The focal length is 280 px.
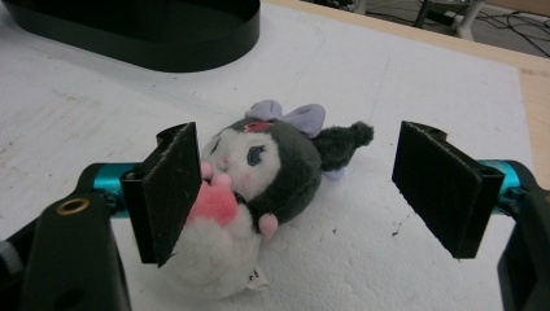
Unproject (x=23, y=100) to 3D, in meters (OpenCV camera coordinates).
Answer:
(-0.206, -0.045, 0.231)

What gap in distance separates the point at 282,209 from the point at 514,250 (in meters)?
0.089

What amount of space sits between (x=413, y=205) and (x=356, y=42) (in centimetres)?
25.6

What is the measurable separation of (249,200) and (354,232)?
7.3 cm

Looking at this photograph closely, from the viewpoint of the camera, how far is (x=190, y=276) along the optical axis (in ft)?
0.354

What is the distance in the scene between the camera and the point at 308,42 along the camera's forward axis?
0.303 m

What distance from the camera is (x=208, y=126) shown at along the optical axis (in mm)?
220

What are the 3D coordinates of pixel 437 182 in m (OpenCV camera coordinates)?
(0.050, 0.008, 0.085)

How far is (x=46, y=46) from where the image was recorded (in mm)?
282

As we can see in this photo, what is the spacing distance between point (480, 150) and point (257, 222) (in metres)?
0.187

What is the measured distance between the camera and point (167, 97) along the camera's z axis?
0.239 metres

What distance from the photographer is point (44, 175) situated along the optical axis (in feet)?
0.612

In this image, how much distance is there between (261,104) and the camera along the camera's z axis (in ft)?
0.573

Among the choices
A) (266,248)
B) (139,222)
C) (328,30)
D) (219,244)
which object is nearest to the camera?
(139,222)

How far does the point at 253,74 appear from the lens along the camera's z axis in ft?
0.864

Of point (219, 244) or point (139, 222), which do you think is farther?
point (219, 244)

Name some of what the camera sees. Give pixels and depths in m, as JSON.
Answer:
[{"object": "plush toy", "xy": [247, 195], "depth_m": 0.136}]

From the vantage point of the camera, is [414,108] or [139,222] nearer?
[139,222]
